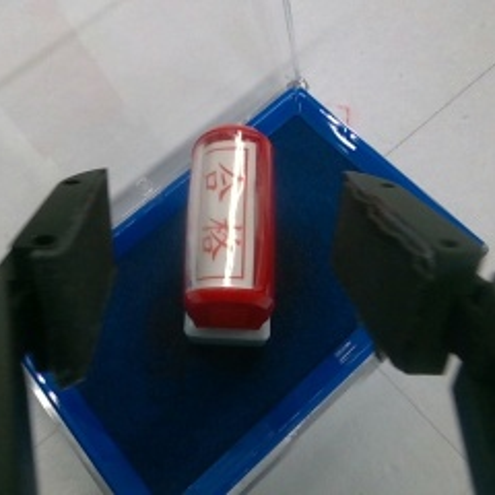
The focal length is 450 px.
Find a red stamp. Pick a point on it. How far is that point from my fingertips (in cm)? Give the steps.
Where the fingertips would meet: pixel (213, 228), depth ≈ 10.8 cm
Red stamp: pixel (229, 232), depth ≈ 10.3 cm
Forward = object depth − fingertip depth = 10.3 − 10.8 = -0.5 cm
Right of the fingertips ≈ 0.4 cm
Down from the fingertips ≈ 0.1 cm
Distance = √(forward² + right² + down²) = √((-0.5)² + 0.4² + 0.1²) = 0.6 cm
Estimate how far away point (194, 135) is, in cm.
17.7
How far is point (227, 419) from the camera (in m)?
0.130
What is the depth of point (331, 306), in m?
0.138
